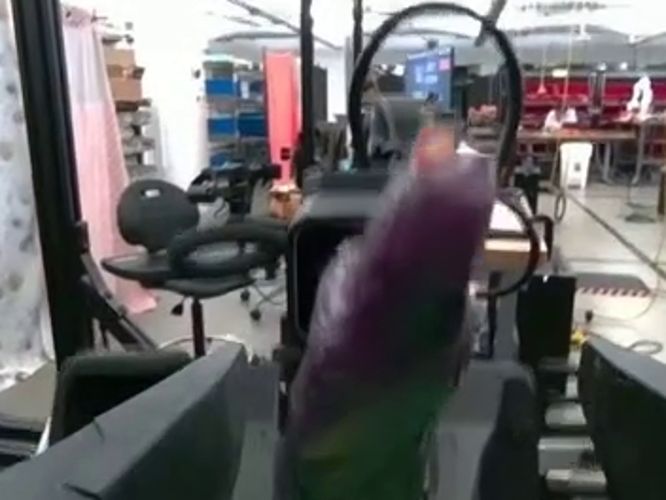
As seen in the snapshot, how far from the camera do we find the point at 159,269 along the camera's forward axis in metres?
2.481

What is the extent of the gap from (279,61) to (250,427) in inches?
196.37

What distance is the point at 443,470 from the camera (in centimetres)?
13.5

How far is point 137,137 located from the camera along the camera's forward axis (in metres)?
5.221

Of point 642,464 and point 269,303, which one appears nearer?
point 642,464

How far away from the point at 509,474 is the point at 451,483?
48 mm

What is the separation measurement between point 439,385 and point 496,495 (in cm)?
9.0

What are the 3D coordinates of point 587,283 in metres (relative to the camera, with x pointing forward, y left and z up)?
(4.129, -1.733, -0.226)

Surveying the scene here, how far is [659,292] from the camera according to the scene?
12.979 feet

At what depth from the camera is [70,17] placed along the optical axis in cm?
341.1

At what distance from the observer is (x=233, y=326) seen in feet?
11.229

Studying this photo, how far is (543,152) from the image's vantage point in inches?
221.88

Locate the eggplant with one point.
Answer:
(386,313)

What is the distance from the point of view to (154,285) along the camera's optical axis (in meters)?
2.429

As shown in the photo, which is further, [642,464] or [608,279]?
[608,279]

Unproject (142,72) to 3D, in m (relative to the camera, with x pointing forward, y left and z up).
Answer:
(5.177, 1.581, 1.469)

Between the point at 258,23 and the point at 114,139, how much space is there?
235.8cm

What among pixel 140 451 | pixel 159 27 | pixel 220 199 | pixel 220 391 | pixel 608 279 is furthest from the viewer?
pixel 159 27
